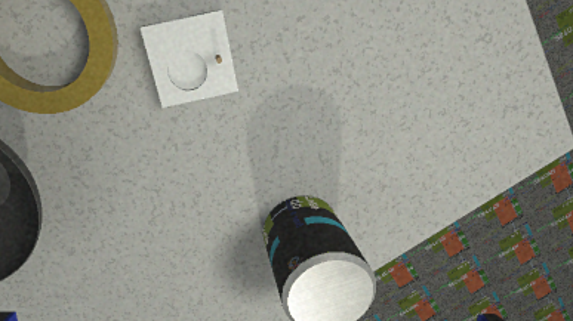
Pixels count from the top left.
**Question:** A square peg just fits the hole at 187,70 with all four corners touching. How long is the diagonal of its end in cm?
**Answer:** ~3 cm.

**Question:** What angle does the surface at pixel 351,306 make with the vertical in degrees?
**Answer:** ~90°.

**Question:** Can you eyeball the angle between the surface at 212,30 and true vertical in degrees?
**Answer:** ~90°.

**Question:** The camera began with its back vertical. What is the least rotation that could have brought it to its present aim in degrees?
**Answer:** ~67°.

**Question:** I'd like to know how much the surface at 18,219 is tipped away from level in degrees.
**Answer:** ~45°.

